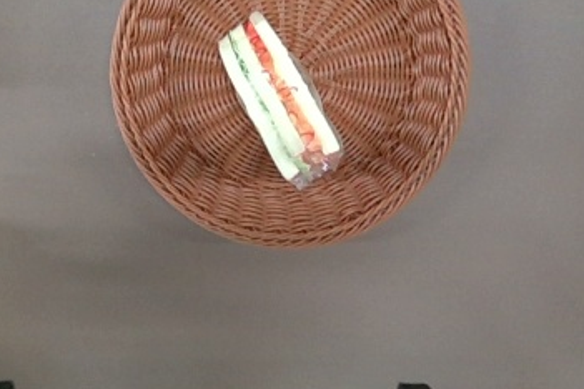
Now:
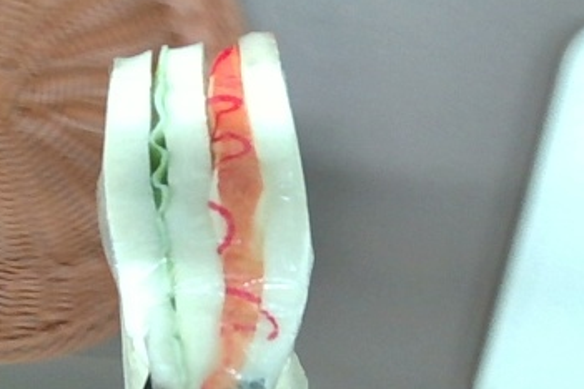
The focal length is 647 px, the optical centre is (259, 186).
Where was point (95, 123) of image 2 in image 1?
[359, 84]
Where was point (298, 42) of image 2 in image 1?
[478, 11]
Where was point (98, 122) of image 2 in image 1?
[358, 83]
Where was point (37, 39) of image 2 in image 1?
[314, 36]
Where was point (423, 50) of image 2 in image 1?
[560, 3]
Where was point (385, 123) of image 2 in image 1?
[539, 55]
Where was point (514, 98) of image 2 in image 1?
out of view
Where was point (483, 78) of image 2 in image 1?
out of view
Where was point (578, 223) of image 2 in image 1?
out of view
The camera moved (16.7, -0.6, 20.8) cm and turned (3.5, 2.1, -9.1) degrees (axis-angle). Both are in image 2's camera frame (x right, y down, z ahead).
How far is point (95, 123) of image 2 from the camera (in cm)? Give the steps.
Same point in image 1: (359, 84)
Lens distortion: small
With the camera's turn undone = (359, 84) rotated by (-3.5, -2.1, 9.1) degrees = (346, 139)
Disparity in x = 346 − 95 = 251 px
Pixels from centre = 346 − 259 = 87 px
Depth = (focal length × move right − pixels from centre × move ahead) ÷ disparity = (647 × 16.7 − 87 × 20.8) ÷ 251 = (10804.9 − 1809.6) ÷ 251 = 8995.3 ÷ 251 = 35.8 cm
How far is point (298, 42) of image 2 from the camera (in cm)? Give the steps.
Same point in image 1: (478, 11)
Lens distortion: small
With the camera's turn undone = (478, 11) rotated by (-3.5, -2.1, 9.1) degrees = (470, 88)
Disparity in x = 470 − 298 = 172 px
Pixels from centre = 470 − 259 = 211 px
Depth = (focal length × move right − pixels from centre × move ahead) ÷ disparity = (647 × 16.7 − 211 × 20.8) ÷ 172 = (10804.9 − 4388.8) ÷ 172 = 6416.1 ÷ 172 = 37.3 cm
